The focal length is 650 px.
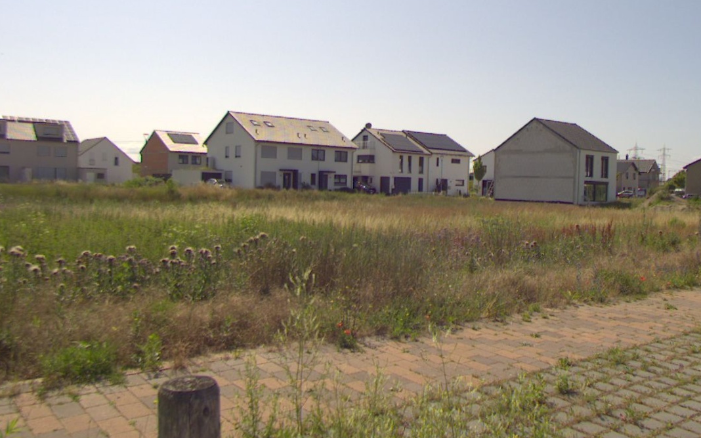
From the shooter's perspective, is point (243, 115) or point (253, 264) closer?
point (253, 264)

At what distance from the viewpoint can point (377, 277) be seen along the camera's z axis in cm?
717

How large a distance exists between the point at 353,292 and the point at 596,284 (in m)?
3.42

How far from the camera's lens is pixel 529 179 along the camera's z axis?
74.9m

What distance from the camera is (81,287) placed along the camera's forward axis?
6.23m

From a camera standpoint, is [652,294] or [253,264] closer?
[253,264]

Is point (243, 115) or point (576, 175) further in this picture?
point (243, 115)

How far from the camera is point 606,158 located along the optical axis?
241ft

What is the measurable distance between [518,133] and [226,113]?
1376 inches

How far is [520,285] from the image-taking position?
771 centimetres

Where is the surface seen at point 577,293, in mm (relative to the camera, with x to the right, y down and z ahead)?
(2948, 919, 8310)

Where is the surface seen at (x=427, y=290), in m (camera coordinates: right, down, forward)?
(0.81, 0.71, 6.76)

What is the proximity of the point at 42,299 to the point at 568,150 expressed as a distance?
70361 mm

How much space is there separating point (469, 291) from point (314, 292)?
1.82 m

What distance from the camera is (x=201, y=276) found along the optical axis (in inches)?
297

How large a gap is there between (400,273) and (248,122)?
7165cm

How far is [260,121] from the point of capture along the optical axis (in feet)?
258

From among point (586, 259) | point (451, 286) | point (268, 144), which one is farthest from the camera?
point (268, 144)

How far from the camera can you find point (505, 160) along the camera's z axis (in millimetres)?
77827

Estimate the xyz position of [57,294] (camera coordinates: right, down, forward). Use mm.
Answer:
(-2732, 673, 6328)

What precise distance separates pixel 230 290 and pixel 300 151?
234 ft

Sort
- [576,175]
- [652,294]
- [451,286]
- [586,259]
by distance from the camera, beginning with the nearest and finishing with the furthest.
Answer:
[451,286] < [652,294] < [586,259] < [576,175]

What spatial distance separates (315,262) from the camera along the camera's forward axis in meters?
7.65
